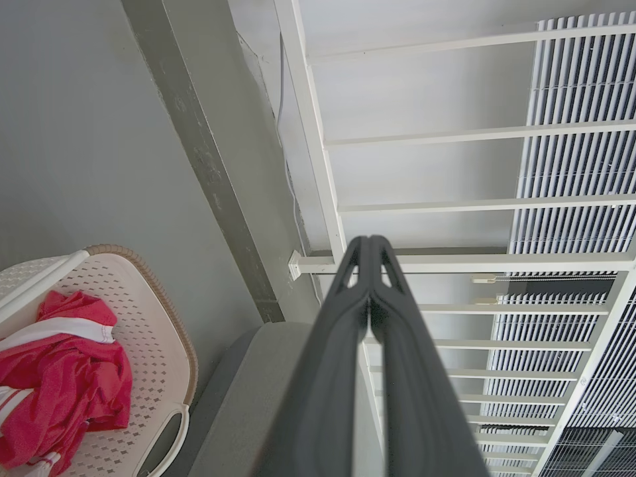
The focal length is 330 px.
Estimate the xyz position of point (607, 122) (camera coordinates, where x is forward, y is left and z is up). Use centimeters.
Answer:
(61.1, -63.2, 25.3)

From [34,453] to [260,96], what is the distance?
0.814 m

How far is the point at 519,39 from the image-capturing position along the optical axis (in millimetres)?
542

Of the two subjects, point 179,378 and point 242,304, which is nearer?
point 179,378

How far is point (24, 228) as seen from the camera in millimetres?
436

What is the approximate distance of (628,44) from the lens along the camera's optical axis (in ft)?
1.868

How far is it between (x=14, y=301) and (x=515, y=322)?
3.968 ft

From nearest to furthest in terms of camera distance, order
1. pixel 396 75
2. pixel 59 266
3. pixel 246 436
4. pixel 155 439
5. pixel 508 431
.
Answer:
pixel 59 266
pixel 155 439
pixel 246 436
pixel 396 75
pixel 508 431

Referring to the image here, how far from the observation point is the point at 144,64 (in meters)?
0.608

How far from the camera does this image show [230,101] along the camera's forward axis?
741mm

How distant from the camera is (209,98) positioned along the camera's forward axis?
0.669 meters

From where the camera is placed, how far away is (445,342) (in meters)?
1.130

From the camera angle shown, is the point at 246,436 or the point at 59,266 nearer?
the point at 59,266

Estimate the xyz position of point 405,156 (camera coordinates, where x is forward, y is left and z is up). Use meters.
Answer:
(0.999, -0.280, 0.264)

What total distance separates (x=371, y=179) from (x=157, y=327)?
78.5 cm

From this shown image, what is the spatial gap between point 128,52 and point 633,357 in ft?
5.768

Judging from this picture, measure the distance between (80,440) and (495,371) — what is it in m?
1.261

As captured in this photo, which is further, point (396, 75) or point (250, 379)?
point (396, 75)

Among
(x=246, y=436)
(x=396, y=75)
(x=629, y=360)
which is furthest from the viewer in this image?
(x=629, y=360)

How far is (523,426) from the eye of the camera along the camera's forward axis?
1312mm

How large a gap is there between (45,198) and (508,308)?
3.757 feet

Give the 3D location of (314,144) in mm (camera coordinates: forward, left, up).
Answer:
(769, 8, 226)

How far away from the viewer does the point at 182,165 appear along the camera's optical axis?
0.704 meters
